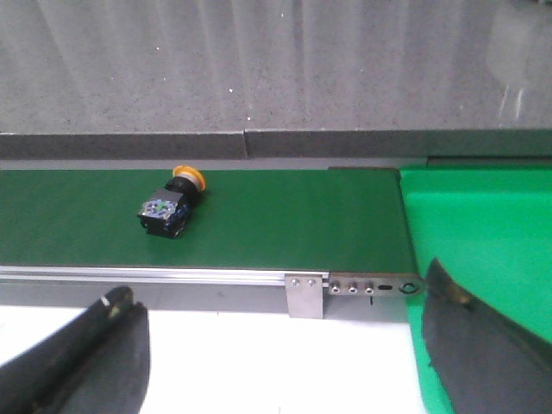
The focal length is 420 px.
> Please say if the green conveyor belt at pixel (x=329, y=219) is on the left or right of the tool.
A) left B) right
B)
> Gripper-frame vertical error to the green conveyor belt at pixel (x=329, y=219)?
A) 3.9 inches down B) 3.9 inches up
A)
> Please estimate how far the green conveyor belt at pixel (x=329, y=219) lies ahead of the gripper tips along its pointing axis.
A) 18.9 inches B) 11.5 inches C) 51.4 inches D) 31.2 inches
B)
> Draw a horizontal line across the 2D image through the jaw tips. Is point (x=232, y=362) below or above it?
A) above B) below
B)
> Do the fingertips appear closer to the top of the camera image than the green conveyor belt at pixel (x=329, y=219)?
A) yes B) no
B)
